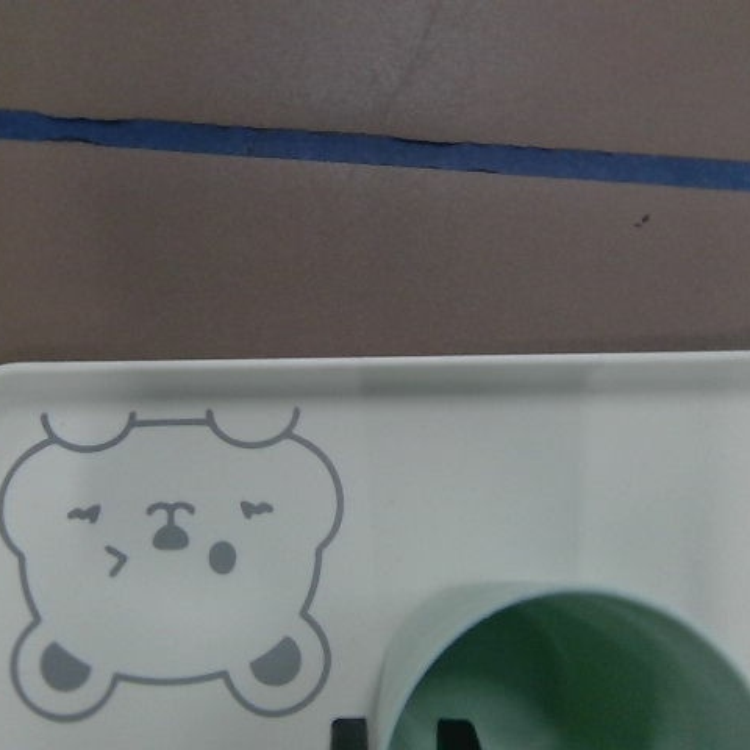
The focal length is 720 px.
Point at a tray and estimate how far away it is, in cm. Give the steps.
Position in the image: (161, 553)
Opposite edges: (362, 360), (364, 715)
Apparent span = √((364 - 362)² + (715 - 360)²) = 355 px
Actual span ≈ 10.5 cm
Depth = focal length × actual span / apparent span = 720 × 10.5 / 355 = 21.3 cm
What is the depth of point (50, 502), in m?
0.216
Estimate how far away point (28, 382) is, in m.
0.215
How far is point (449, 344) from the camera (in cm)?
22.5
